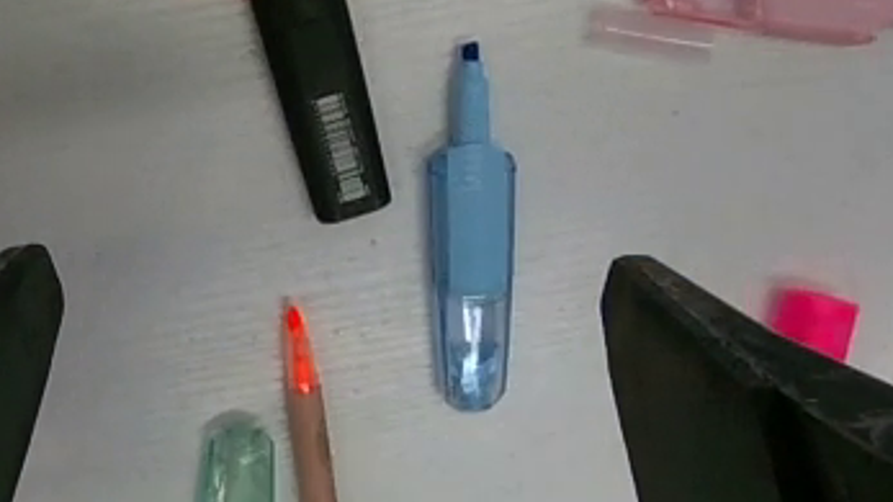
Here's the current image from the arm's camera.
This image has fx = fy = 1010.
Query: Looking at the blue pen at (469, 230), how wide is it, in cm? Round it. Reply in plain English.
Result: The width across the blue pen at (469, 230) works out to 3 cm.
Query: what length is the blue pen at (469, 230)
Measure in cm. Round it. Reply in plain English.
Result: Along its longest axis, the blue pen at (469, 230) measures 12 cm.
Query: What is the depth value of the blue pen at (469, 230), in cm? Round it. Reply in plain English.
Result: The distance between the lens and the blue pen at (469, 230) is 31 cm.
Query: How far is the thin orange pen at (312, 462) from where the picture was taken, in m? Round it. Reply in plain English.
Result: In camera coordinates, the thin orange pen at (312, 462) has a depth of 0.32 m.
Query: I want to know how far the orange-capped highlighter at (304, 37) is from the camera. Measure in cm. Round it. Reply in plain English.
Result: Measured from the camera, the orange-capped highlighter at (304, 37) is 30 cm away.
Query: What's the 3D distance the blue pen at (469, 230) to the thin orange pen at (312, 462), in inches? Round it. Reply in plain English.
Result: The Euclidean distance from the blue pen at (469, 230) to the thin orange pen at (312, 462) measures 3 in.
